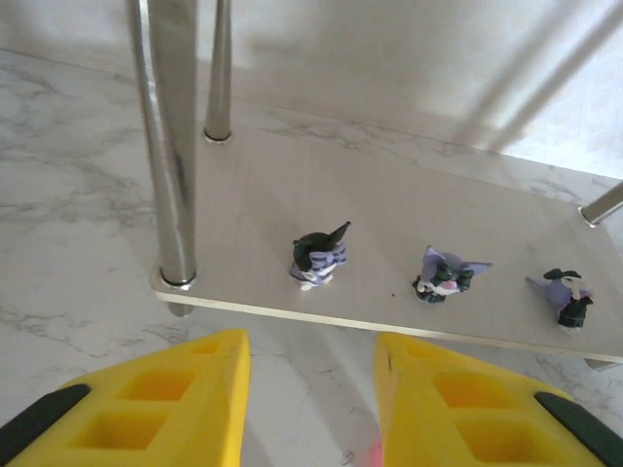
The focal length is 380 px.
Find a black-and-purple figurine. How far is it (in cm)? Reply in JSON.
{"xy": [568, 294], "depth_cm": 35.2}
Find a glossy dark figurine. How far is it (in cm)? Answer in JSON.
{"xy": [318, 252], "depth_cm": 27.8}
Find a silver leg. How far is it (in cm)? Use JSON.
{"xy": [217, 131], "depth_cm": 37.5}
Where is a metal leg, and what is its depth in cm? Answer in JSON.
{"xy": [163, 24], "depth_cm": 13.0}
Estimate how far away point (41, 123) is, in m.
0.419
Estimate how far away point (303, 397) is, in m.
0.332
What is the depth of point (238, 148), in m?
0.386
